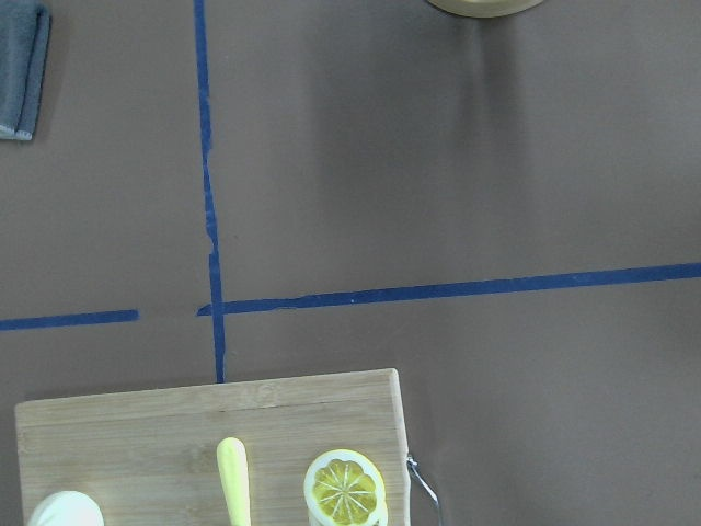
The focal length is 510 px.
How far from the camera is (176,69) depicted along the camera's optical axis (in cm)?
43.1

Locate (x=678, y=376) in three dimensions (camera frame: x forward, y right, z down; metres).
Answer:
(0.345, 0.223, 0.079)

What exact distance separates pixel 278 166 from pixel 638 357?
11.83 inches

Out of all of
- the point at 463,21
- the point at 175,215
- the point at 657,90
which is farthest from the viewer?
the point at 175,215

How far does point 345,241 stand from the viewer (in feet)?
1.30

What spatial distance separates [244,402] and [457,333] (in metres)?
0.17

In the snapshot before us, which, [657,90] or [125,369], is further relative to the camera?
[125,369]

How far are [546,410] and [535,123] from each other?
8.17 inches

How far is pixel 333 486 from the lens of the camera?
36.5 cm

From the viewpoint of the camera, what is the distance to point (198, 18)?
428 millimetres

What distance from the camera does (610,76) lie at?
14.22 inches

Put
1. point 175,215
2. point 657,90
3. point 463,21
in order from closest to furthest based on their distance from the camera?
point 657,90, point 463,21, point 175,215

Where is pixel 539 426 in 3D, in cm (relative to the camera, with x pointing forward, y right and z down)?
(36.2, 13.4, 11.8)

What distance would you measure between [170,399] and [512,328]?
0.885ft

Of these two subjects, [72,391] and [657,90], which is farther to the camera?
[72,391]

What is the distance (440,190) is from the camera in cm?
38.2

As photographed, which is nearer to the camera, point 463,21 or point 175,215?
point 463,21

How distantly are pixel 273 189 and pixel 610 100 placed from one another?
259 millimetres

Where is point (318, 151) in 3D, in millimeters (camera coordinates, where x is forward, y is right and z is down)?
(402, -27, -87)

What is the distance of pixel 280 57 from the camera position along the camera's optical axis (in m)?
0.41

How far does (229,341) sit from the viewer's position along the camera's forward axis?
1.351 feet

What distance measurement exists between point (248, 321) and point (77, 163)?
212 mm

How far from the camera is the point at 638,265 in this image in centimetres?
35.3
